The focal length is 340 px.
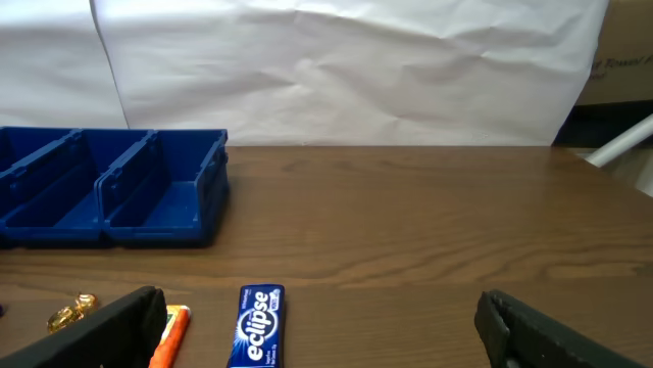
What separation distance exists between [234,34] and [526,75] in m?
0.50

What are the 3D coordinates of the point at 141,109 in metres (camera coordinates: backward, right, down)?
(-0.558, -0.308, -0.130)

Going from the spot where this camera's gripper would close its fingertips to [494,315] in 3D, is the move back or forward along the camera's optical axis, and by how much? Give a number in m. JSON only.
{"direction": "back", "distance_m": 0.017}

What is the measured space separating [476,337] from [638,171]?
2.880 ft

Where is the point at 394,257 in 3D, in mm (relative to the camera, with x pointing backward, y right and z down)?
(-366, 76, 76)

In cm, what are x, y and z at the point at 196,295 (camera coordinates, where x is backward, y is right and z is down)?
(-31.1, -12.0, 10.1)

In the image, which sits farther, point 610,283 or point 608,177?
point 608,177

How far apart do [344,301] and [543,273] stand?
218mm

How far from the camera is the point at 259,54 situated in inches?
20.70

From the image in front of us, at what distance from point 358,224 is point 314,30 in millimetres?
310

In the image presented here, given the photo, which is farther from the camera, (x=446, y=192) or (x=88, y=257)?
(x=446, y=192)

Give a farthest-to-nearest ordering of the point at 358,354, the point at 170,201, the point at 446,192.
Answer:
the point at 446,192
the point at 170,201
the point at 358,354

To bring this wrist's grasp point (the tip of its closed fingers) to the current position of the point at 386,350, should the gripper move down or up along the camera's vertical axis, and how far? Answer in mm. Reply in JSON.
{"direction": "down", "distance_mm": 101}

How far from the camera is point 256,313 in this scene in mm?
268

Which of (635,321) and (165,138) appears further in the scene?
(165,138)

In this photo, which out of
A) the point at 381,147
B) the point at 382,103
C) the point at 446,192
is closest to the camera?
the point at 446,192

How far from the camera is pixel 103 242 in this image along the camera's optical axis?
1.161 ft

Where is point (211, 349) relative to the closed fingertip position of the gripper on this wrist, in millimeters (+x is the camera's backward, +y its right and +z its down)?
(-165, -90, 98)

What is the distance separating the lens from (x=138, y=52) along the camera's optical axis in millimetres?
510

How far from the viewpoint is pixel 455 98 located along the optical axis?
59.9 cm

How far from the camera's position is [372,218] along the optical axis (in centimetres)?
42.9

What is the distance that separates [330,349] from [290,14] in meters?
0.46

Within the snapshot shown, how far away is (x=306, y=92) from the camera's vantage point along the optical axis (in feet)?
1.85

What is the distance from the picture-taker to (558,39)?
21.77 inches

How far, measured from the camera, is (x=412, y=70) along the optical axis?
0.56 metres

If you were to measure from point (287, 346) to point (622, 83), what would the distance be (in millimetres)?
854

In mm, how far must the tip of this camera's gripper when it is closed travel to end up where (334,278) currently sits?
244
